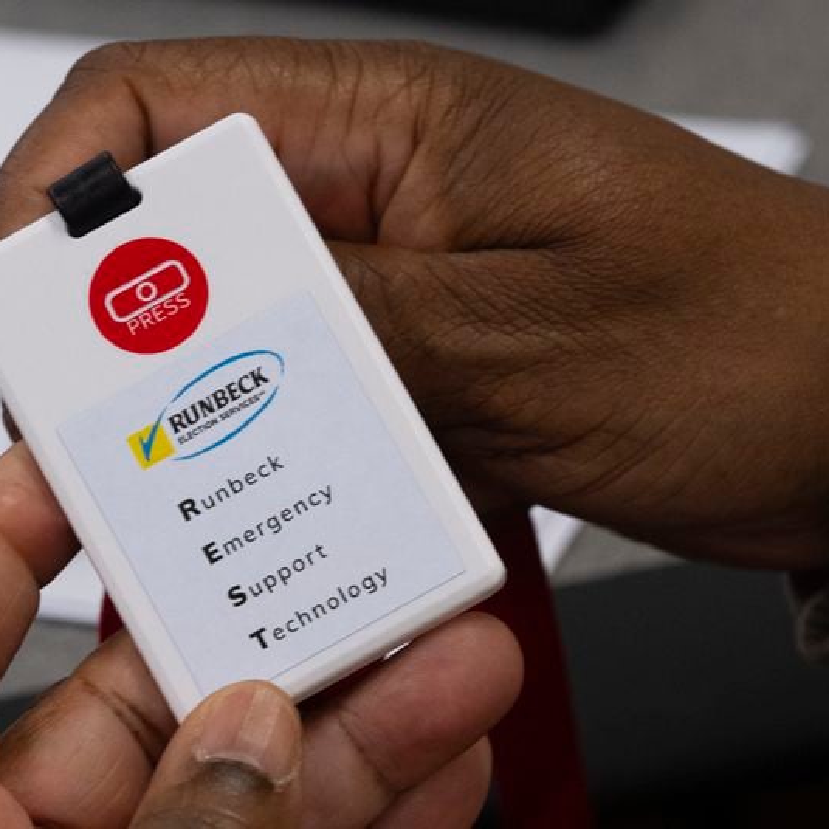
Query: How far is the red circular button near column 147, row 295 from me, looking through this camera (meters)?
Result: 0.418m, roughly.
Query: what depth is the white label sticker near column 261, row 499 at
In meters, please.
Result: 0.411m, roughly.
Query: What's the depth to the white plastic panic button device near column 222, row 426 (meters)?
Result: Looks like 0.413m.
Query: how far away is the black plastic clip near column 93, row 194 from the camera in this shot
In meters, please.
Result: Roughly 0.419m from the viewpoint.
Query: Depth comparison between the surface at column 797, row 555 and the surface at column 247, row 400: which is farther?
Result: The surface at column 797, row 555 sits farther back.
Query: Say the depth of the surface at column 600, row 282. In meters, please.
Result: Estimated at 0.467m.
